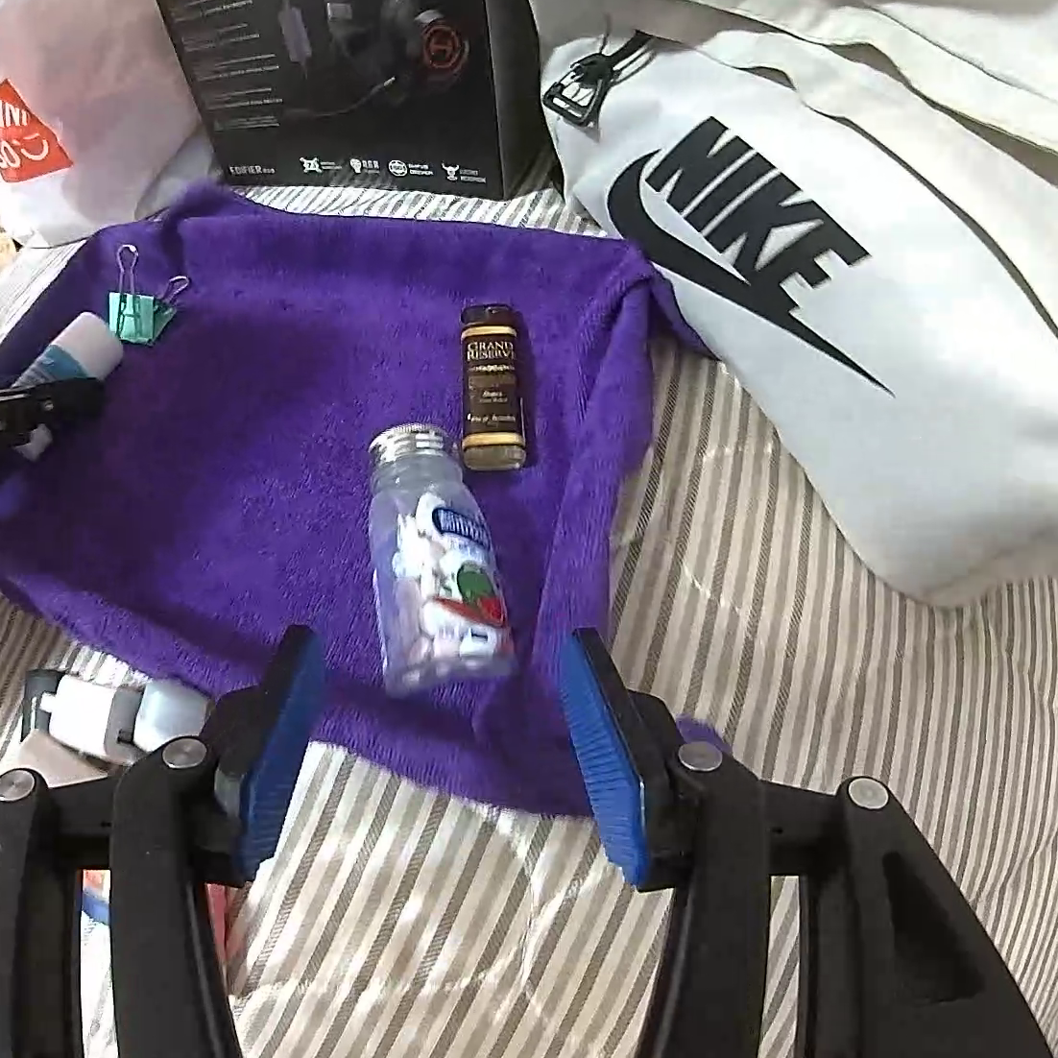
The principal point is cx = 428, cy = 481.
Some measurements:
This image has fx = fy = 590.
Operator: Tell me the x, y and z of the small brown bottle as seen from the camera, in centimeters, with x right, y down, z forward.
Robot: (1.9, -3.8, 22.1)
